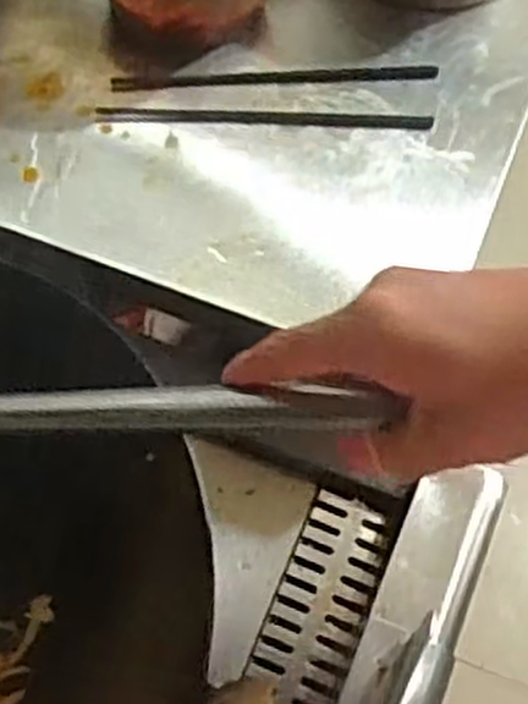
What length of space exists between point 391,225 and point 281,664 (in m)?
0.311

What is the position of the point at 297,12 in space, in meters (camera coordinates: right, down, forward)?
(0.026, -0.263, 0.777)

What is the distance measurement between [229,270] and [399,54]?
231 millimetres

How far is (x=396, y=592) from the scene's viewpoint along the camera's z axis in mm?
613

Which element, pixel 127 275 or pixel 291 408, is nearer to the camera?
pixel 291 408

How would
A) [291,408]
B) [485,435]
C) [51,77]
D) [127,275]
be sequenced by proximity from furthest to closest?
[51,77] → [127,275] → [291,408] → [485,435]

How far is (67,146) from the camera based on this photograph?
683mm

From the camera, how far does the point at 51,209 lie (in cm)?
66.4

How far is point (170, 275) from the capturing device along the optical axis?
2.112ft

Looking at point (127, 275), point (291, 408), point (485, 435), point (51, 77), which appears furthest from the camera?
point (51, 77)

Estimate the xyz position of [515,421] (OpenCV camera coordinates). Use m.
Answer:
(0.090, 0.025, 0.352)

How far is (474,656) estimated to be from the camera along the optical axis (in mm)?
1324

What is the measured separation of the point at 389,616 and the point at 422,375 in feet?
0.971

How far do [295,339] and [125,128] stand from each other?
35.9 centimetres

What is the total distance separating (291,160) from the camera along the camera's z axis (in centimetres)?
69.2

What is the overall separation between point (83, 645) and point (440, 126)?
0.431 metres

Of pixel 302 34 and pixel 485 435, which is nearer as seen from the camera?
pixel 485 435

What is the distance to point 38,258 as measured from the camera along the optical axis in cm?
65.2

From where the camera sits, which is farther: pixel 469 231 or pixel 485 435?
pixel 469 231

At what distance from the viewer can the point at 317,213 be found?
690 millimetres

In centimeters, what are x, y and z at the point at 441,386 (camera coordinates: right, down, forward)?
(6.4, 1.3, 35.4)

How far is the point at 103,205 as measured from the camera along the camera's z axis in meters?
0.669

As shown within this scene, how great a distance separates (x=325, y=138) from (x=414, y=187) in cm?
7.2
